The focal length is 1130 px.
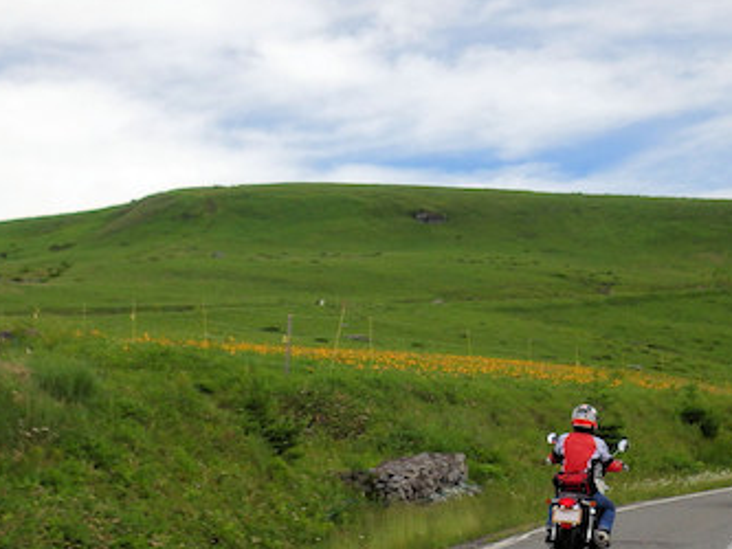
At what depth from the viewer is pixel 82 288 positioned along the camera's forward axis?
76.6m

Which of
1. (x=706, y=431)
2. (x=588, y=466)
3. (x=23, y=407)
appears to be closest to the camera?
(x=588, y=466)

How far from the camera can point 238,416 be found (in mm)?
19895

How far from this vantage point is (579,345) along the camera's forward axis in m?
69.1

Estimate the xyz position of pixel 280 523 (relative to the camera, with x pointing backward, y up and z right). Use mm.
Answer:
(-15286, -3391, -1166)

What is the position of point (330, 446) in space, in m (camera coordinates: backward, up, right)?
(-23.55, -3.61, -0.74)

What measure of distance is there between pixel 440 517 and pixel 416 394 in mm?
14147

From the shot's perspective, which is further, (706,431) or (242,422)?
(706,431)

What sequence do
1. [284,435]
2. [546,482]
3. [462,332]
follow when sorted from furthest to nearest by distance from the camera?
[462,332]
[546,482]
[284,435]

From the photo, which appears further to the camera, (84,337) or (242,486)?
(84,337)

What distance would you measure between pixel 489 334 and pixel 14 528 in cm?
5770

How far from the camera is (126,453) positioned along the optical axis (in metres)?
15.2

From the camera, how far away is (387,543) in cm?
1440

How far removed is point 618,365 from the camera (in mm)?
62076

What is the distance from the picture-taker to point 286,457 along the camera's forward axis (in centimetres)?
1910

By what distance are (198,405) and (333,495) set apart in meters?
3.05

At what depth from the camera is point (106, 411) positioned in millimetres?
16394

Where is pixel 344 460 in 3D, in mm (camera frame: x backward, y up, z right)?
(-21953, -3621, -432)

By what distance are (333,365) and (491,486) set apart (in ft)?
39.0

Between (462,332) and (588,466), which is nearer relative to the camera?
(588,466)

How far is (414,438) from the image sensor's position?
25.1 metres

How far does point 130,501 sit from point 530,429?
69.8 feet

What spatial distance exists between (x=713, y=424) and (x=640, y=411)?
9.55 feet
